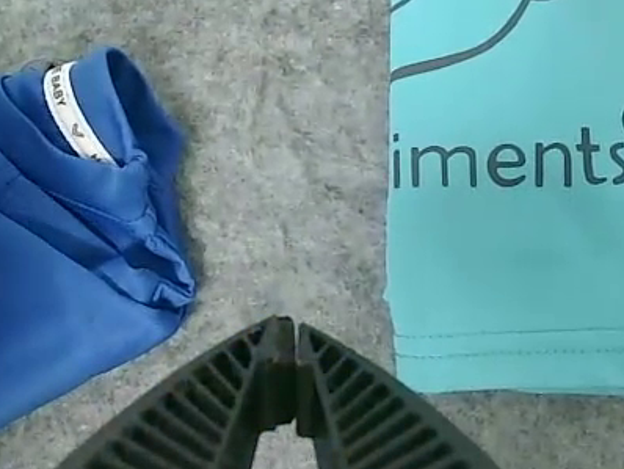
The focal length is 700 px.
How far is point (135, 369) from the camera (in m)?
0.266
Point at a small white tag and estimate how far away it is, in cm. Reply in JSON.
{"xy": [58, 93], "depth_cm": 25.2}
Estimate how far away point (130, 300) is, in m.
0.251
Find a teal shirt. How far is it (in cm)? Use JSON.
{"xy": [609, 101], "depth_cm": 21.5}
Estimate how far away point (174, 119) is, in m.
0.280
